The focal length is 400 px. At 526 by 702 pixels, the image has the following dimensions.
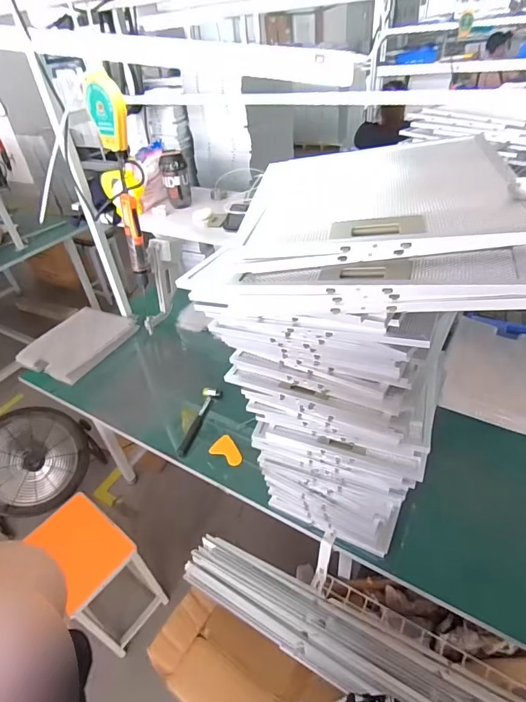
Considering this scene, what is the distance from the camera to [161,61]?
49.03 inches

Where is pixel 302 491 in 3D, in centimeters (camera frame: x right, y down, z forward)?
(8.8, 31.8, 89.6)

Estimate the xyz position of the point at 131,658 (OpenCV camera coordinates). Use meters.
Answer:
(-0.447, 1.047, 1.351)

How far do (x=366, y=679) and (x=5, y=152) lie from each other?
262.1 cm

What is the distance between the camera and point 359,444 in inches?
27.29

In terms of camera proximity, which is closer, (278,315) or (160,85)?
(278,315)

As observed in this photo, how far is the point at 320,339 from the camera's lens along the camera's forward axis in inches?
20.96

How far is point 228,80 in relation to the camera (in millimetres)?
1260

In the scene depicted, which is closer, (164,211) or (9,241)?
(164,211)

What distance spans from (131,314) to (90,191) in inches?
18.35

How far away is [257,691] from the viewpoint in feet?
3.157

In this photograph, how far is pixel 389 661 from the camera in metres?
0.844

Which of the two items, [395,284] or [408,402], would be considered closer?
[395,284]

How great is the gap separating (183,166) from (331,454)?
943 millimetres

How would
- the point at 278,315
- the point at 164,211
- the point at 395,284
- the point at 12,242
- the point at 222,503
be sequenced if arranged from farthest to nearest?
1. the point at 12,242
2. the point at 222,503
3. the point at 164,211
4. the point at 278,315
5. the point at 395,284

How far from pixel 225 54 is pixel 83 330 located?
1.047 metres

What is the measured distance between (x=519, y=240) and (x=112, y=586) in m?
1.522

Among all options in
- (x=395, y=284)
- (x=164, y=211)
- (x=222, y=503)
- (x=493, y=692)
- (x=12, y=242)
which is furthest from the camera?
(x=12, y=242)

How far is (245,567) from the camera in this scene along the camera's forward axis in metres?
1.006

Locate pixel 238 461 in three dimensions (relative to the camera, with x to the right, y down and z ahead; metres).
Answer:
(-0.065, 0.293, 1.053)

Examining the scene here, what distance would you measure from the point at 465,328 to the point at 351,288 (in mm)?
1008

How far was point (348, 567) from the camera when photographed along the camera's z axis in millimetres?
1188

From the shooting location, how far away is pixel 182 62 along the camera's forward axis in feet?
4.129
